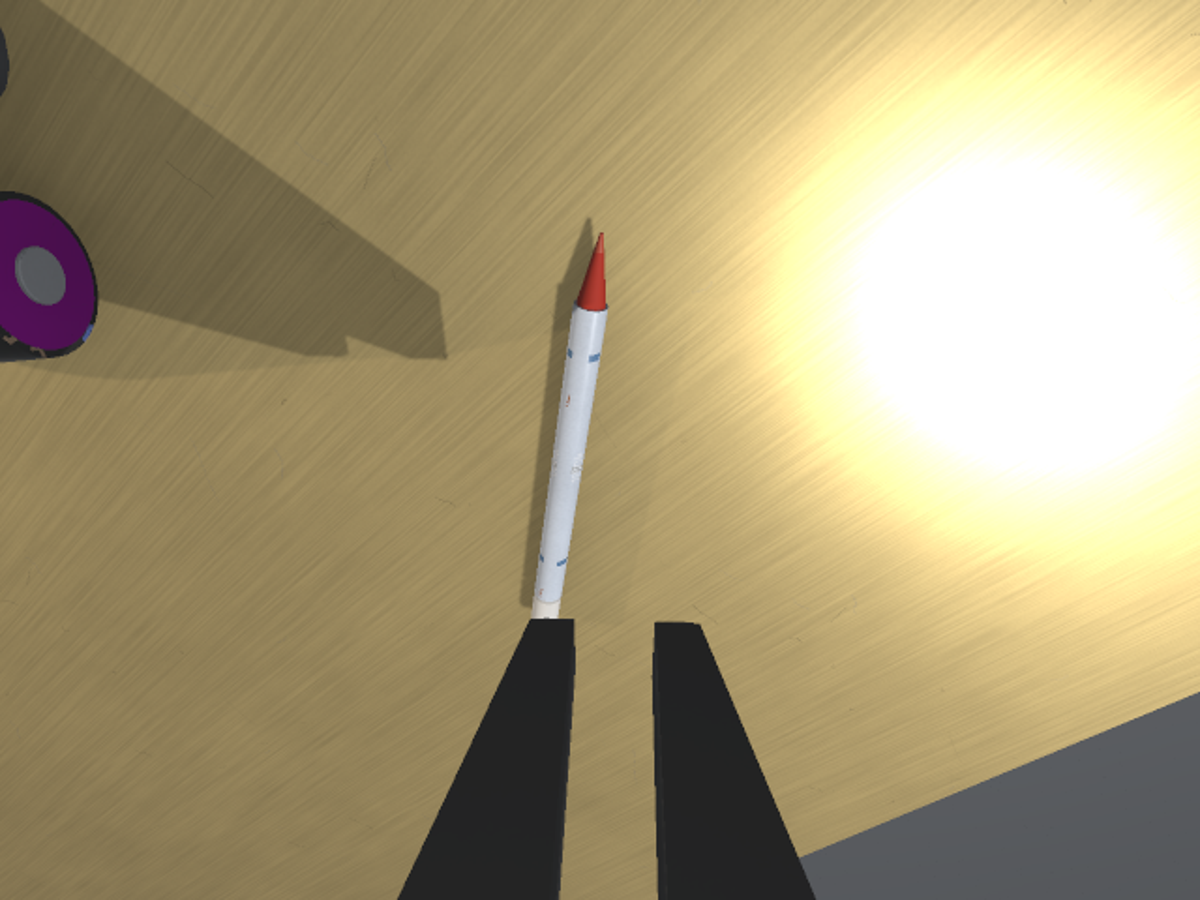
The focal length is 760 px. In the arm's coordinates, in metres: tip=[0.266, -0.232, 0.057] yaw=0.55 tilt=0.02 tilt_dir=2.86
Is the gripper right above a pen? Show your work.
Pen: at (570, 434)
Going straight down, the gripper lands at: (621, 433)
Gap right in the picture ≈ -0.012 m
Gap up in the picture ≈ 0.005 m
Picture right, in the arm's axes = (cos(yaw), sin(yaw)) = (cos(0.55), sin(0.55)) = (0.853, 0.523)
Picture up, in the arm's axes = (-sin(yaw), cos(yaw)) = (-0.523, 0.853)
Move = gap right * picture right + gap up * picture up = -0.012 * (0.853, 0.523) + 0.005 * (-0.523, 0.853) = (-0.013, -0.002) m
New position = tip + move = (0.266, -0.232) + (-0.013, -0.002) = (0.253, -0.234) m
Distance to move = sqrt((-0.013)^2 + (-0.002)^2) = 0.013 m
Lined up (within 0.02 m)? 0.013 < 0.02, so yes
